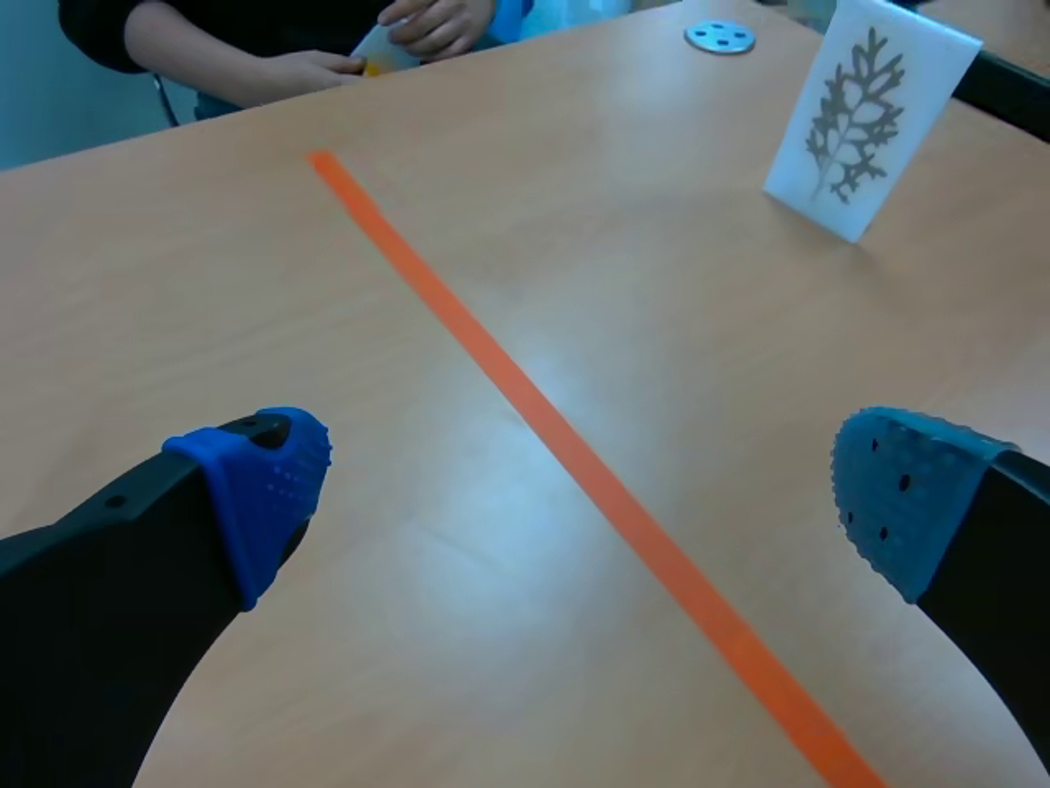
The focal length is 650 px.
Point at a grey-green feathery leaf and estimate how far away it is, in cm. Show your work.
Position in the image: (853, 119)
Endpoints: (820, 105), (898, 129)
Span in pixels = sqrt((898 - 820)^2 + (129 - 105)^2) = 82 px
True span: about 5.7 cm
Distance from the camera = focal length * true span / span in pixels = 650 * 5.7 / 82 = 45.2 cm
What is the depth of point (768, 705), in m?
0.28
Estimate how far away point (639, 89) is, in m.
0.61
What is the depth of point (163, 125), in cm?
97.6
